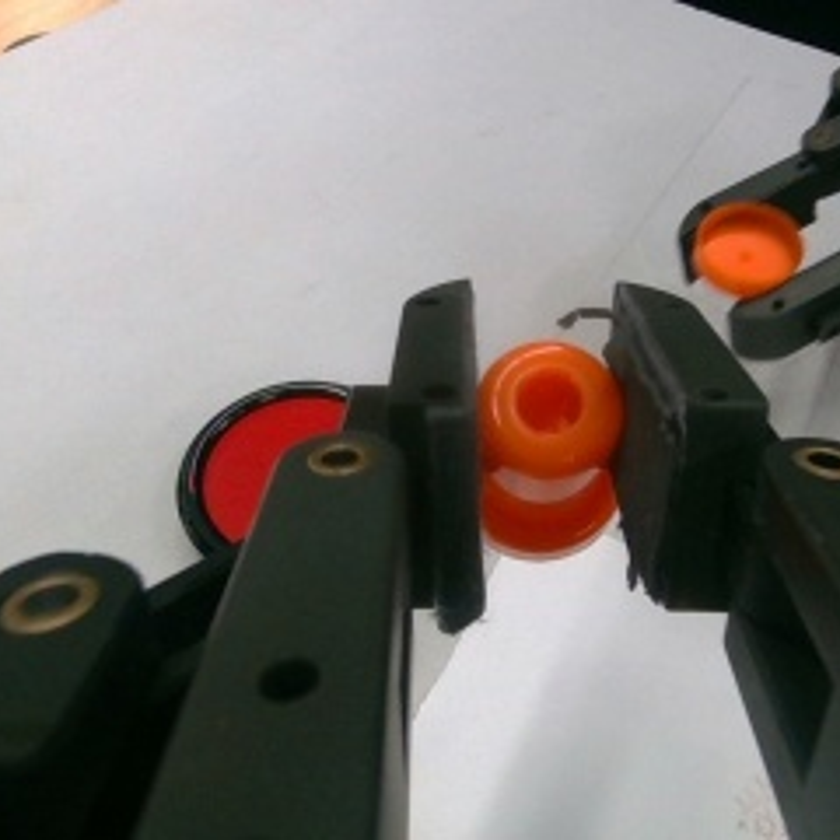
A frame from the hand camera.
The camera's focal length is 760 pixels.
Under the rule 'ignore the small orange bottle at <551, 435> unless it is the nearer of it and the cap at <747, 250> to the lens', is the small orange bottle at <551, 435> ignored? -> No
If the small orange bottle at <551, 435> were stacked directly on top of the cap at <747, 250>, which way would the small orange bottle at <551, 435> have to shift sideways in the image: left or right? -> Right
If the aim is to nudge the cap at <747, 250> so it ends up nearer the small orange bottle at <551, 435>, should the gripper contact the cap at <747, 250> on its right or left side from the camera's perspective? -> Right
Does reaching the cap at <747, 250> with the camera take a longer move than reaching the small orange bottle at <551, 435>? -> Yes
